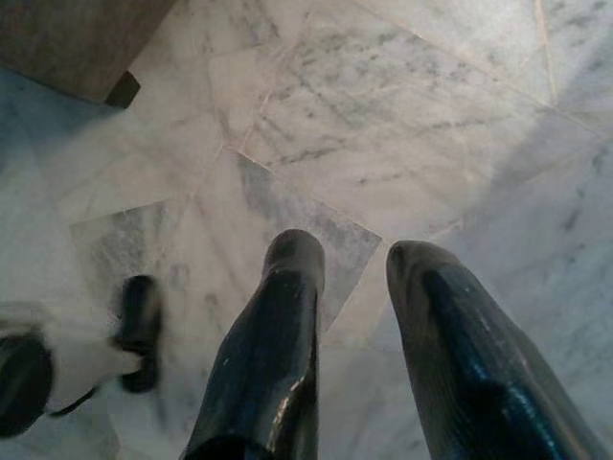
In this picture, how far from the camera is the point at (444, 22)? 626 mm
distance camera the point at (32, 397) 349 mm
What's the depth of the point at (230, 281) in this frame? 660 mm
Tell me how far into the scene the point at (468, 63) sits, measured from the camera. 624 mm
